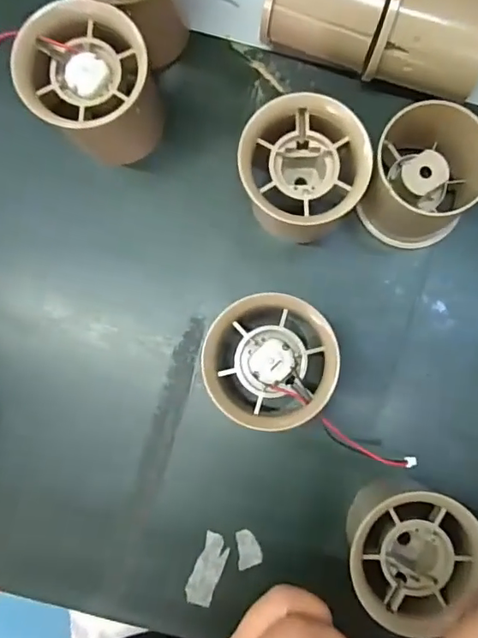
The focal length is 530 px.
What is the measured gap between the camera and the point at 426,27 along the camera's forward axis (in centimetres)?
22.4

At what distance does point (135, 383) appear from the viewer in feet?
1.092

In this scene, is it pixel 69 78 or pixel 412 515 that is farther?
pixel 69 78

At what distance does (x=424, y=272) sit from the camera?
0.297 m

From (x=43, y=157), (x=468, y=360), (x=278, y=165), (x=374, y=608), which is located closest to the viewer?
(x=374, y=608)

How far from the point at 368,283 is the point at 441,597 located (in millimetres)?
174

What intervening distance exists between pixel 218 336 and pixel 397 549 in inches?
5.06

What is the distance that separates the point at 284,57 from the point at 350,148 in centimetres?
8.7

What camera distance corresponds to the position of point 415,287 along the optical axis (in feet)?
0.986

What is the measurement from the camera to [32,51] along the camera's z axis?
0.238m

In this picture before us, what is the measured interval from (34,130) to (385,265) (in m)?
0.219

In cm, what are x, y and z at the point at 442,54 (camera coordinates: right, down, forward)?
(9.2, -12.0, 23.1)

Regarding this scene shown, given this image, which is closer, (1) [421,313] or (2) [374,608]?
(2) [374,608]

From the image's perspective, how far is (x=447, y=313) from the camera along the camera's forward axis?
291 millimetres

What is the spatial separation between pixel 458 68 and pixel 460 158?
0.040 meters

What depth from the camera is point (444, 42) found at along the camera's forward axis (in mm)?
227

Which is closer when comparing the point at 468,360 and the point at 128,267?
the point at 468,360

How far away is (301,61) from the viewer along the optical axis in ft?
0.911

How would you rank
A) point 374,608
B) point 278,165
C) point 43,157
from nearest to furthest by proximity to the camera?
point 374,608 → point 278,165 → point 43,157

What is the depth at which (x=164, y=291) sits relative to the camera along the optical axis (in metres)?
0.352

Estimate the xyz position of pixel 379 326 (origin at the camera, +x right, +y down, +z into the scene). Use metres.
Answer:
(0.086, 0.005, 0.311)

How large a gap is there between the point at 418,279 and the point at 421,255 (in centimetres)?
1.4

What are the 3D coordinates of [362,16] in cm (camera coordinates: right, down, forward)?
(5.7, -13.8, 23.8)
